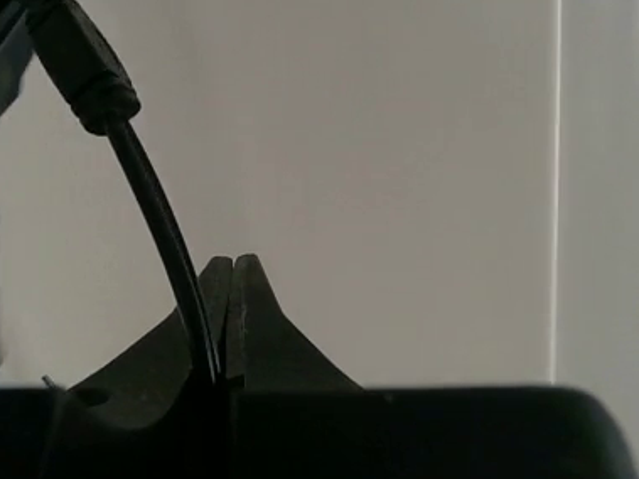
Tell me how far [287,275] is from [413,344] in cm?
13.0

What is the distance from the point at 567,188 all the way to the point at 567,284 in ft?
0.29

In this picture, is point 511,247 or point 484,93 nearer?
point 484,93

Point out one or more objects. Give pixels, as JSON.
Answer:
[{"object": "cable", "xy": [155, 228]}]

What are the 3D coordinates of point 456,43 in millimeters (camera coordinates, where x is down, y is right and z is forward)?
(-140, 97, 473)

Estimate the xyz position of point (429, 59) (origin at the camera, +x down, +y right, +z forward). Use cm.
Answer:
(-13.0, 7.9, 48.0)

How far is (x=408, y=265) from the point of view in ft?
1.88

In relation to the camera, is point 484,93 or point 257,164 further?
point 257,164

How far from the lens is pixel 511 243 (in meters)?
0.55

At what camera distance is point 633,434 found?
0.64m

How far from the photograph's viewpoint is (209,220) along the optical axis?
0.57 m

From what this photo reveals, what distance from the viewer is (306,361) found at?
89mm

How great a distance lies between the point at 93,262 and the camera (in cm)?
61.5

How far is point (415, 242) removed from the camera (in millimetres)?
560

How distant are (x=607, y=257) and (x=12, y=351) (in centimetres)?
58.1

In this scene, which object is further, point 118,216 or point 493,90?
point 118,216

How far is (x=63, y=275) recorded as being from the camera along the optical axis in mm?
628

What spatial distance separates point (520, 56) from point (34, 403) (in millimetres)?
486
